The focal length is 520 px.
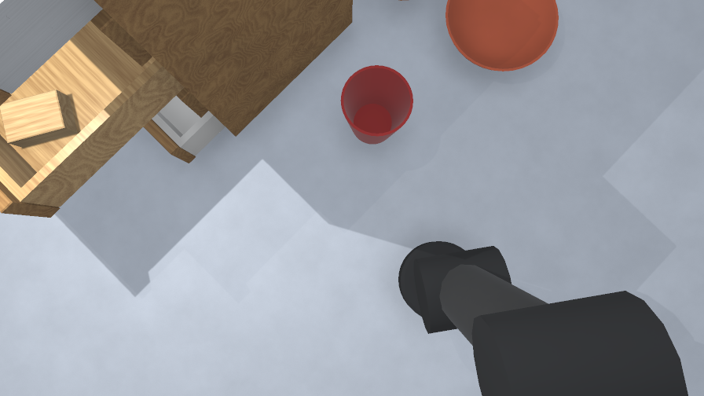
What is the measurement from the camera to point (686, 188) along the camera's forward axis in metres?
0.658

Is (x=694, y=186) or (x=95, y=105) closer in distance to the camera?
(x=95, y=105)

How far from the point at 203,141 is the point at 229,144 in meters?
0.038

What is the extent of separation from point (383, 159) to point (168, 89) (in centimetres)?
28.4

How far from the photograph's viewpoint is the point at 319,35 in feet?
2.027

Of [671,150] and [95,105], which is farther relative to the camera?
[671,150]

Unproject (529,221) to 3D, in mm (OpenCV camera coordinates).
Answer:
(224, 29, 653)

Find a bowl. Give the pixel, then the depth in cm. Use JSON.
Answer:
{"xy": [502, 31], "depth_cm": 67.1}

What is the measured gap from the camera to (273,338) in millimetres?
638

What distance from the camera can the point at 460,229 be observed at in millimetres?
652

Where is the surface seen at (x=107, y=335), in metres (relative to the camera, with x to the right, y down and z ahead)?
(-0.300, 0.168, 0.637)

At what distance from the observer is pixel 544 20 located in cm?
65.4

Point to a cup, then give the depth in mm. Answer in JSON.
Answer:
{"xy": [376, 103], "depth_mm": 659}

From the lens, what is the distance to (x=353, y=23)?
0.675 m

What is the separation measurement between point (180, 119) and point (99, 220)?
162mm

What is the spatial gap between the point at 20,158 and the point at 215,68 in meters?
0.196

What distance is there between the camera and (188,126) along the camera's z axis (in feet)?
2.129

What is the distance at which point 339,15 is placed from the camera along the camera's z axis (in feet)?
2.024

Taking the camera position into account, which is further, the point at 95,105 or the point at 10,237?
the point at 10,237

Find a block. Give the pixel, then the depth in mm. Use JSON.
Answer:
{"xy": [38, 119], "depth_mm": 459}
